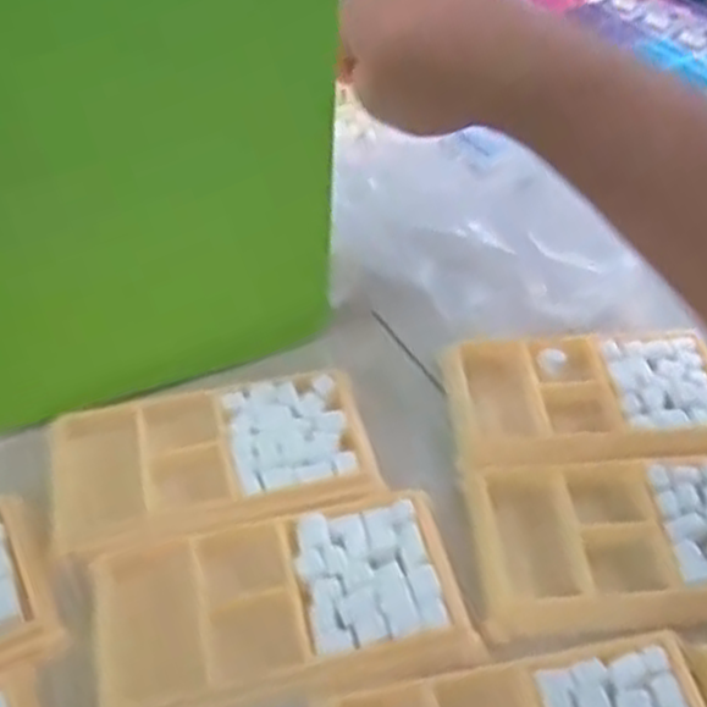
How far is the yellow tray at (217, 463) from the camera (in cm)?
41.9
